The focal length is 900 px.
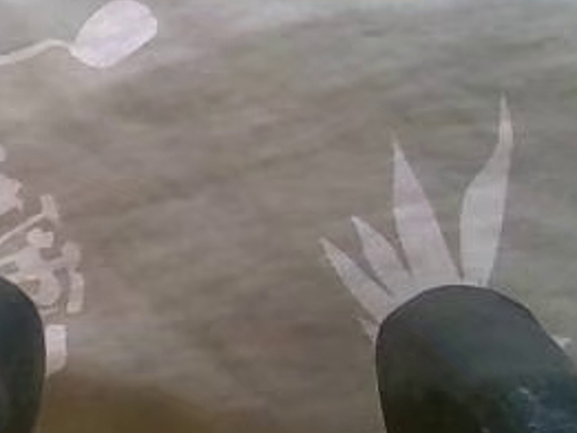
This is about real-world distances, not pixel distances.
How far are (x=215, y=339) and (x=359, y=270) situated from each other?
3.6 centimetres

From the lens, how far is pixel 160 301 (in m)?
0.20

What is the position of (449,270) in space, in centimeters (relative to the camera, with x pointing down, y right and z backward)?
(1.2, 3.5, -20.9)

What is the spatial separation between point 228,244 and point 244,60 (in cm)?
4.6

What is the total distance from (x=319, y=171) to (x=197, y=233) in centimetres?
3.1

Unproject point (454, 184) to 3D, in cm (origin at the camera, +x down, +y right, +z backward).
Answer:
(-0.7, 3.6, -21.3)

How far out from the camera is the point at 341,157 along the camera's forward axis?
0.21 meters

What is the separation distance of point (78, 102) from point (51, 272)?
0.04m

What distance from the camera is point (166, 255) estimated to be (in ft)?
0.67

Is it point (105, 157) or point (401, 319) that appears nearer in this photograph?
point (401, 319)

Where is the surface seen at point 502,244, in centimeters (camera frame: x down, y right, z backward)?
(0.7, 4.6, -21.1)

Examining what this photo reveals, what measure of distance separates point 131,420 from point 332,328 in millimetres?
51

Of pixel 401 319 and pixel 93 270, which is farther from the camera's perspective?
pixel 93 270

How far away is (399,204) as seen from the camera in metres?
0.21

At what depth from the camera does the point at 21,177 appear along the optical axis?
0.684ft

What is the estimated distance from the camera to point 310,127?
21.5cm

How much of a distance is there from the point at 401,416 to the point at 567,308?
12.1 cm

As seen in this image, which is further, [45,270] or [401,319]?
[45,270]

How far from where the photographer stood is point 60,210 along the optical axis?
0.21m

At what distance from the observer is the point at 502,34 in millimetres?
226

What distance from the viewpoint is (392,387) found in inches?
4.00
